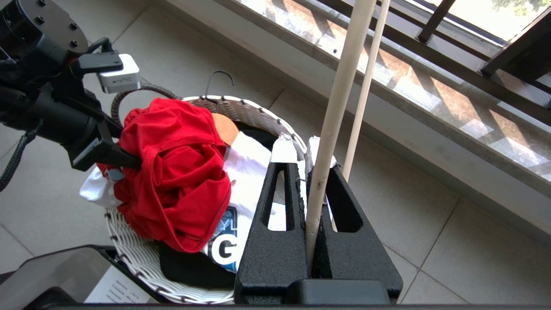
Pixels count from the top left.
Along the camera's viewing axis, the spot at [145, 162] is 37.4 centimetres out.
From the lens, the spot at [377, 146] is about 81.4 centimetres away.
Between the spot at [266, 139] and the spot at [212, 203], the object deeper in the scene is the spot at [266, 139].
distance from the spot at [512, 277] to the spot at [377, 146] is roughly 46.8 centimetres
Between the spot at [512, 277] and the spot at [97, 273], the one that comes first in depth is the spot at [97, 273].
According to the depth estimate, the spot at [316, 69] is 68.4 centimetres from the camera.
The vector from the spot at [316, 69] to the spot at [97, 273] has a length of 63.7 centimetres.
